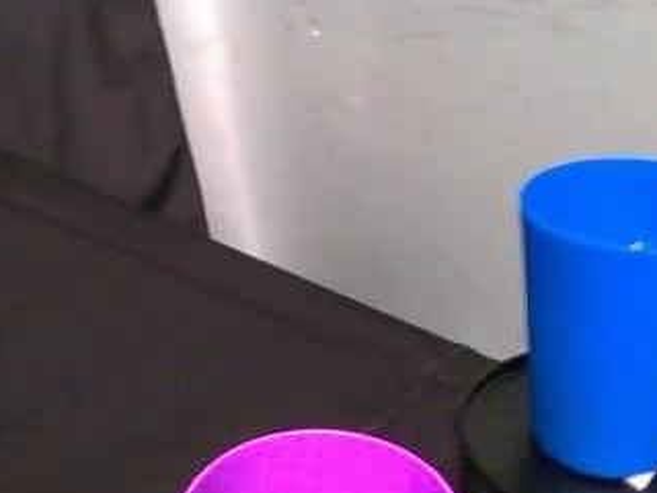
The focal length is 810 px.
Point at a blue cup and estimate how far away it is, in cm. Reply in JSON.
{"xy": [619, 364], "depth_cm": 21.6}
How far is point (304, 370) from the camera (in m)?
0.461
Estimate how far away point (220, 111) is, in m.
1.004
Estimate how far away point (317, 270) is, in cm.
99.9
